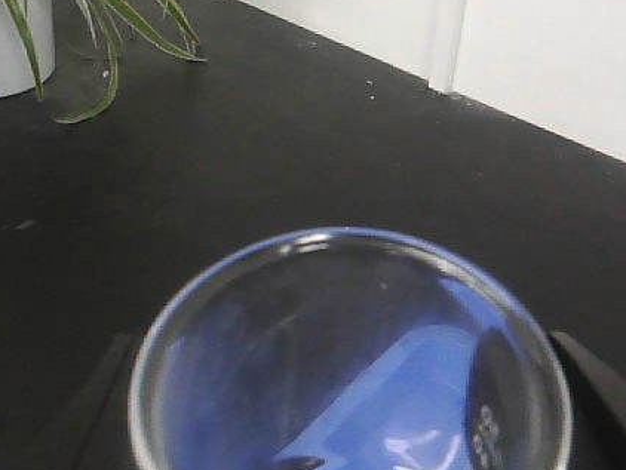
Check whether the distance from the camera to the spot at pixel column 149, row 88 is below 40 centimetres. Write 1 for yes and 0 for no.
0
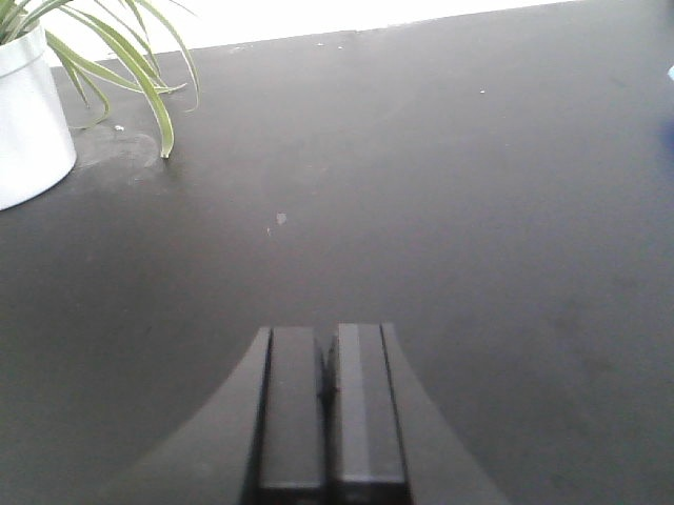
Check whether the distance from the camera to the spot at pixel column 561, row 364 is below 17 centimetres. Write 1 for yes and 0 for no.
0
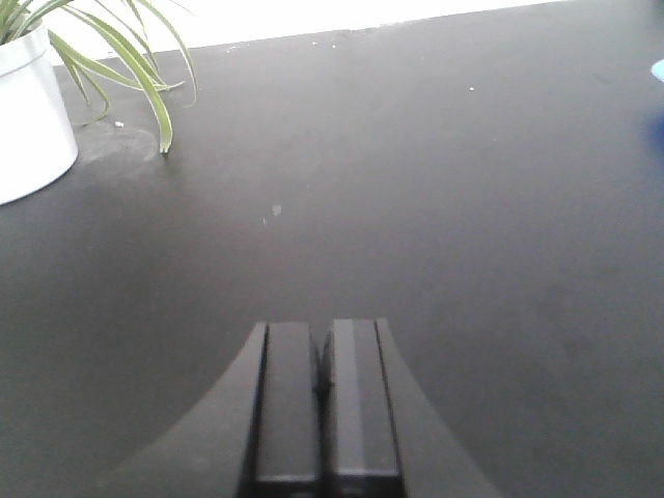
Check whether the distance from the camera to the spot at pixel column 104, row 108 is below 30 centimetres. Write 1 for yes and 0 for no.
0
